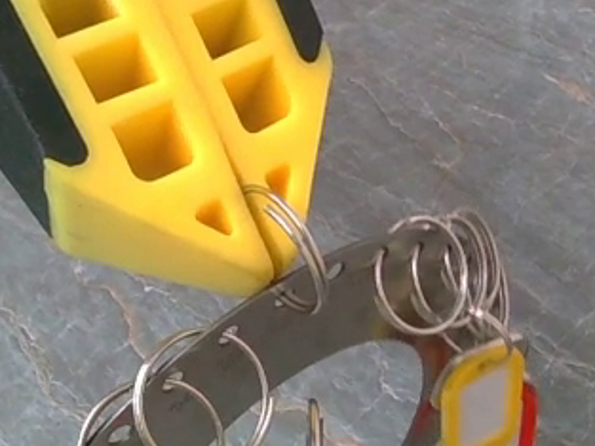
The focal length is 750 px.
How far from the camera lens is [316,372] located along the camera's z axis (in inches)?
12.38

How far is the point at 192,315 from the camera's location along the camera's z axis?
34.1 cm

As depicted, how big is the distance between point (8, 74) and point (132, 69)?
0.064 ft

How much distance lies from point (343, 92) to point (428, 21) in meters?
0.10

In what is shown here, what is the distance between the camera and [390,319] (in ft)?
0.47

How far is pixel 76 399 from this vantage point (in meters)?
0.32

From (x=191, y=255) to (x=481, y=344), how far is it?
0.230 feet

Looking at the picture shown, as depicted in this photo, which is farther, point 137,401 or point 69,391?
point 69,391

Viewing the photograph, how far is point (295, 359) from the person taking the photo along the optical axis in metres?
0.13

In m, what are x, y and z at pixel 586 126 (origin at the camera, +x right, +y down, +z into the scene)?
(0.161, -0.054, 0.408)

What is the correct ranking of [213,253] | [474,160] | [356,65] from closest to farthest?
[213,253] → [474,160] → [356,65]

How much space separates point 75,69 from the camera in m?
0.11

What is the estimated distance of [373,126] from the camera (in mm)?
426

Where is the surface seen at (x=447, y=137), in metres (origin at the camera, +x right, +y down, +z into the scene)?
(0.084, -0.048, 0.413)

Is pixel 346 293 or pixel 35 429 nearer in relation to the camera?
pixel 346 293

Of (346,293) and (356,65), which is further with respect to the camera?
(356,65)

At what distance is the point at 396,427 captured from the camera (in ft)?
0.96

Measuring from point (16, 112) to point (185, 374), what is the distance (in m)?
0.05

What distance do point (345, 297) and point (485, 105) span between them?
322 millimetres

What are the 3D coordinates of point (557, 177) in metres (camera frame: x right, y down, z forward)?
(0.135, -0.024, 0.382)

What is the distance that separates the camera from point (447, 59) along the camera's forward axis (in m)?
0.47

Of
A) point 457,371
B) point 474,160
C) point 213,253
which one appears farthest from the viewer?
point 474,160

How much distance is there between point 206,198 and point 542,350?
9.29 inches
